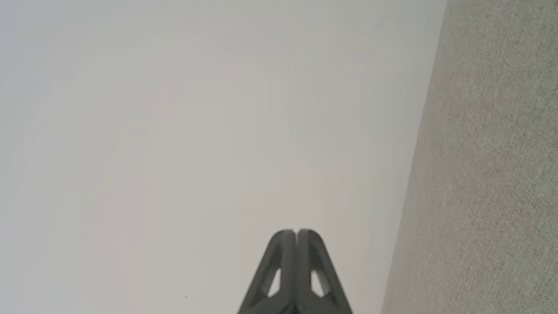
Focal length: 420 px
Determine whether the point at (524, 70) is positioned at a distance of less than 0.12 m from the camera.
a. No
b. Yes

a. No

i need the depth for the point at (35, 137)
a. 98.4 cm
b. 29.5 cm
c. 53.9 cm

c. 53.9 cm

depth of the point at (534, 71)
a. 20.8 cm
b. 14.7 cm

a. 20.8 cm

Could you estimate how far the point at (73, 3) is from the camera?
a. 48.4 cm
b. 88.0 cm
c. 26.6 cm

a. 48.4 cm

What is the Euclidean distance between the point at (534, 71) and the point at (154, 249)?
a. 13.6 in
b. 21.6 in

b. 21.6 in

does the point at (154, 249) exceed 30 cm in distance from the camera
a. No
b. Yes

b. Yes

